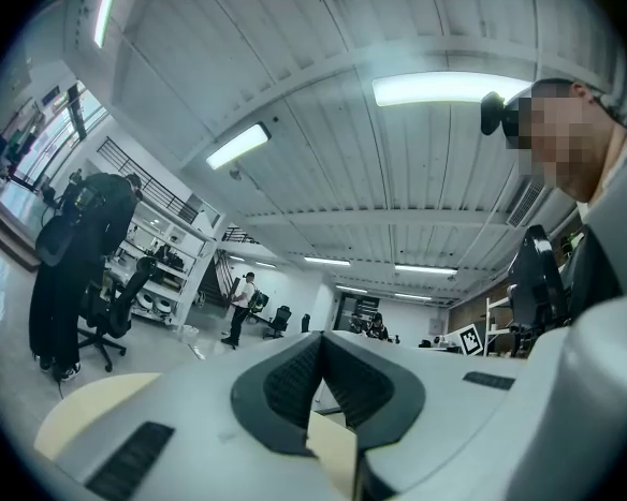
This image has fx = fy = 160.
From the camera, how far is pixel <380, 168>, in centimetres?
166.7 centimetres

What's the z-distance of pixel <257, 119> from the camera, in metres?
1.471 metres

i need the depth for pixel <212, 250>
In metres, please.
3.135 metres

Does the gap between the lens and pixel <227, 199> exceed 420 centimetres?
no

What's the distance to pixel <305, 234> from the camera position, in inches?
149.1 inches

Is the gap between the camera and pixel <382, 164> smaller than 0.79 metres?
no

